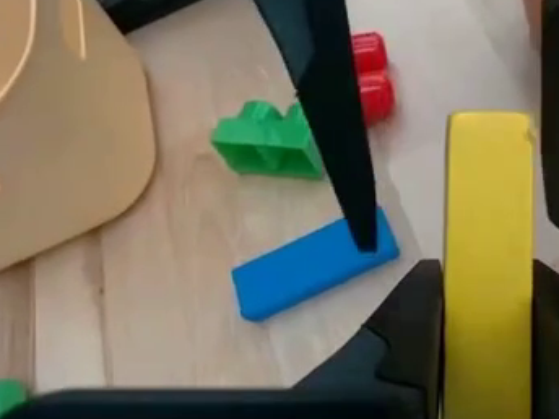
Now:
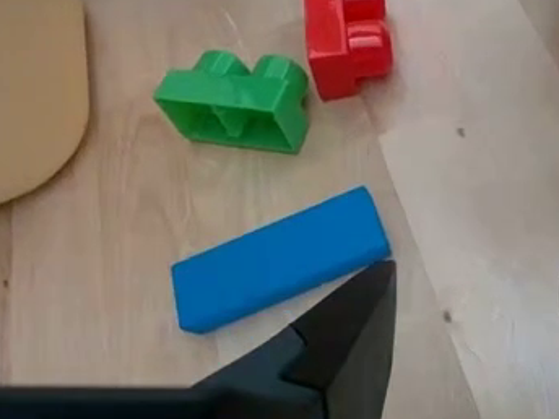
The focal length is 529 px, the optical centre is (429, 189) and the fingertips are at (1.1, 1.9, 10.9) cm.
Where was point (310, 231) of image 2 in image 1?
[337, 239]
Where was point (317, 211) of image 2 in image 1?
[342, 224]
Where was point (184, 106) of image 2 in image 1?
[234, 147]
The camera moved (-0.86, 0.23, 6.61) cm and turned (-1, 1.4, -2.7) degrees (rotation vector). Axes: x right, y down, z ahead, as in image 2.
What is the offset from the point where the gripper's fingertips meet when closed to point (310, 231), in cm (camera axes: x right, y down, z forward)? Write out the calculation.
Same point in image 1: (337, 239)
Lens distortion: small
With the camera's turn undone = (337, 239) rotated by (1, -1.4, 2.7) degrees = (322, 225)
Shift in x = 322 - 310 = 12 px
Pixels from centre = 322 - 429 = -107 px
Depth = (focal length * move right - pixels from centre * move ahead) / shift = (529 * (-0.86) - (-107) * 6.61) / 12 = (-454.94 - (-707.27)) / 12 = 252.33 / 12 = 21.0 cm
Right of the camera = (x - centre x) * depth / focal length = (310 - 429) * 21.0 / 529 = -4.7 cm
Down from the camera = (y - centre y) * depth / focal length = (231 - 189) * 21.0 / 529 = 1.7 cm
Offset = (right, down, depth) - fingertips = (-4.7, 1.7, 21.0) - (1.1, 1.9, 10.9) = (-5.8, -0.2, 10.1) cm
Would closing now pinch that exact spot? no
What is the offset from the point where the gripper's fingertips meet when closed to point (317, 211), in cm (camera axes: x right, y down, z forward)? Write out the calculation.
Same point in image 1: (342, 224)
Lens distortion: small
With the camera's turn undone = (342, 224) rotated by (1, -1.4, 2.7) degrees = (327, 210)
Shift in x = 327 - 317 = 10 px
Pixels from centre = 327 - 429 = -102 px
Depth = (focal length * move right - pixels from centre * move ahead) / shift = (529 * (-0.86) - (-102) * 6.61) / 10 = (-454.94 - (-674.22)) / 10 = 219.28 / 10 = 21.9 cm
Right of the camera = (x - centre x) * depth / focal length = (317 - 429) * 21.9 / 529 = -4.6 cm
Down from the camera = (y - centre y) * depth / focal length = (211 - 189) * 21.9 / 529 = 0.9 cm
Offset = (right, down, depth) - fingertips = (-4.6, 0.9, 21.9) - (1.1, 1.9, 10.9) = (-5.7, -1.0, 11.0) cm
Would closing now pinch that exact spot? no
